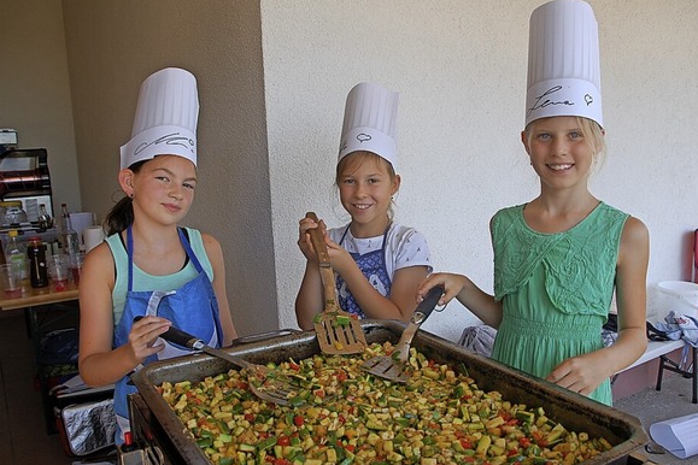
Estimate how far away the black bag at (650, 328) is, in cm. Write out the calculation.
Opposite edges: (602, 327), (669, 337)
Real span ≈ 33.2 cm
Apparent span = √((669 - 602)² + (337 - 327)²) = 68 px
Focal length ≈ 560 px
Depth = focal length · real span / apparent span = 560 · 33.2 / 68 = 273.4 cm
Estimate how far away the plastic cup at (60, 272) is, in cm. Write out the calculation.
Opposite edges: (56, 253), (61, 290)
Real span ≈ 17.8 cm
Apparent span = √((61 - 56)² + (290 - 253)²) = 37 px
Depth = focal length · real span / apparent span = 560 · 17.8 / 37 = 269.4 cm
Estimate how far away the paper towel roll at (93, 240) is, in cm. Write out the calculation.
Opposite edges: (88, 226), (88, 252)
Real span ≈ 12.5 cm
Apparent span = 252 - 226 = 26 px
Depth = focal length · real span / apparent span = 560 · 12.5 / 26 = 269.2 cm
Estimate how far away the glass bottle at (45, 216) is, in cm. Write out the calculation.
Opposite edges: (40, 204), (48, 229)
Real span ≈ 18.0 cm
Apparent span = √((48 - 40)² + (229 - 204)²) = 26 px
Depth = focal length · real span / apparent span = 560 · 18.0 / 26 = 387.7 cm
